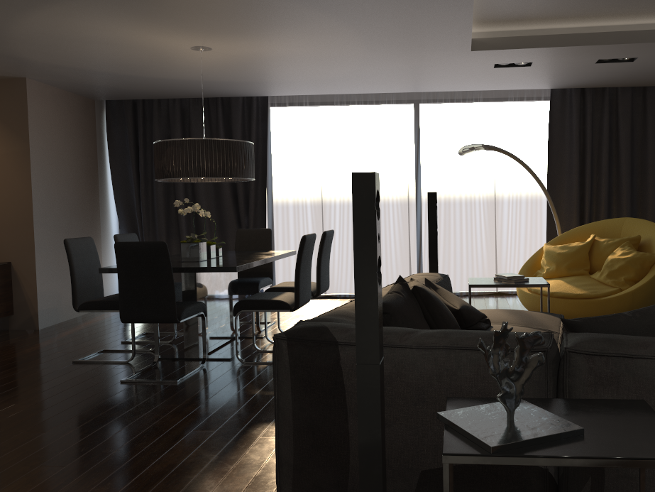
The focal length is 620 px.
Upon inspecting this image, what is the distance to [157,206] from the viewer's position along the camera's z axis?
7.92 meters

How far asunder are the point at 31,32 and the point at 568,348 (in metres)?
4.53

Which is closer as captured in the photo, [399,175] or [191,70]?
[191,70]

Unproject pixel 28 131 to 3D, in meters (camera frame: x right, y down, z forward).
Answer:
(-2.93, -1.13, 6.49)

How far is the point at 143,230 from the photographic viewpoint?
7992 millimetres

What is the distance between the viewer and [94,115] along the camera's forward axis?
7.76m

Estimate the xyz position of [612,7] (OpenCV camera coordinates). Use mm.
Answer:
(2228, -1872, 4672)

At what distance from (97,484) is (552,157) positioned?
20.1 ft

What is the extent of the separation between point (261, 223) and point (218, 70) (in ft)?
7.62

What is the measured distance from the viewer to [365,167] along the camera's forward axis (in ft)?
25.9

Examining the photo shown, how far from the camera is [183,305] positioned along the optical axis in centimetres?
458

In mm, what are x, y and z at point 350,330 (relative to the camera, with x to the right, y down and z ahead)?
(91, 324, 2407)

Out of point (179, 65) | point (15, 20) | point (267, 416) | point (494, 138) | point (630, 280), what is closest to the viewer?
point (267, 416)

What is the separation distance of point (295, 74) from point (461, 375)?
4765 millimetres

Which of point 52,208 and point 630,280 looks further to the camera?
point 52,208

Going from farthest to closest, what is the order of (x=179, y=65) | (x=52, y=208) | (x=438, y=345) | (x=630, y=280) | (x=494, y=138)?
(x=494, y=138), (x=52, y=208), (x=179, y=65), (x=630, y=280), (x=438, y=345)

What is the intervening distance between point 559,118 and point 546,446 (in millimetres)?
6473

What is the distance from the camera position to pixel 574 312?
5252 millimetres

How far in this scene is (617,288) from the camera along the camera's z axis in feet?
17.0

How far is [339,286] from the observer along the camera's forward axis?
8005 millimetres

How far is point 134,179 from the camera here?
316 inches

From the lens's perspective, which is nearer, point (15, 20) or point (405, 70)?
point (15, 20)

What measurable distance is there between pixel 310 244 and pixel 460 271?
3.47 metres
